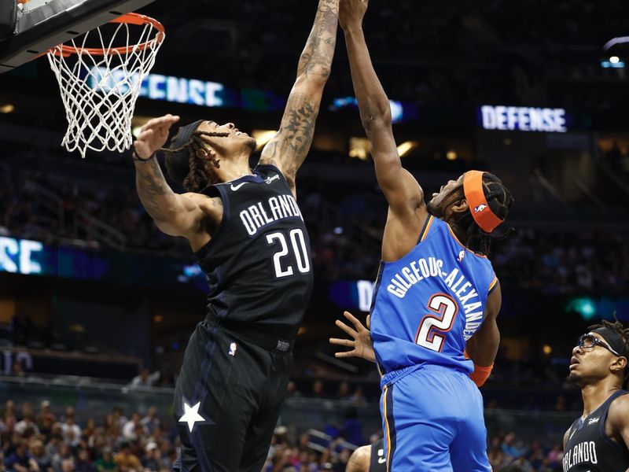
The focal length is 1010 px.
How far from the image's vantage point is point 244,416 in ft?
14.4

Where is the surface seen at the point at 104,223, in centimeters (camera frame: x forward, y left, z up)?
(2491, 517, 30)

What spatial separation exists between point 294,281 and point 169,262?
21.0m

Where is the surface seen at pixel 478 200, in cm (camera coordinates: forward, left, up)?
(514, -83, 18)

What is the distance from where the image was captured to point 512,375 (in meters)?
27.0

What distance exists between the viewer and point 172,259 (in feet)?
83.1

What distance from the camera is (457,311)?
5.02m

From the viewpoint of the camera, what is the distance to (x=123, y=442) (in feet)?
47.8

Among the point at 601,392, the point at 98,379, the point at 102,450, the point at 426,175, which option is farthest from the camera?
the point at 426,175

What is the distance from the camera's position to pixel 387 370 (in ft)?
16.4

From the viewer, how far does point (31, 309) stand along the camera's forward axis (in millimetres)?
26953

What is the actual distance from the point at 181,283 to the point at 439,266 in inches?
817

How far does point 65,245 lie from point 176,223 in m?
19.7

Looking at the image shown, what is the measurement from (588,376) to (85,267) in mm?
18860

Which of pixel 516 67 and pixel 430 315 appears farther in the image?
pixel 516 67

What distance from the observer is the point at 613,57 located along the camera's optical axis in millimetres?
9414

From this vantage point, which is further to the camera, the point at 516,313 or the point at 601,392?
the point at 516,313

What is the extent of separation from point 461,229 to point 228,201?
4.38 ft

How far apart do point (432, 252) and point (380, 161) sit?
1.72 ft

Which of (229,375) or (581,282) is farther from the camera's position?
(581,282)

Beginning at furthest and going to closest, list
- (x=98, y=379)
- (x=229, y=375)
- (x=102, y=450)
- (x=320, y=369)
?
1. (x=320, y=369)
2. (x=98, y=379)
3. (x=102, y=450)
4. (x=229, y=375)

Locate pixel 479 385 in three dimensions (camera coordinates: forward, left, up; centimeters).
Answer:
(562, -91, -83)

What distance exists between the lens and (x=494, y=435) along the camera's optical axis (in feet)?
59.9
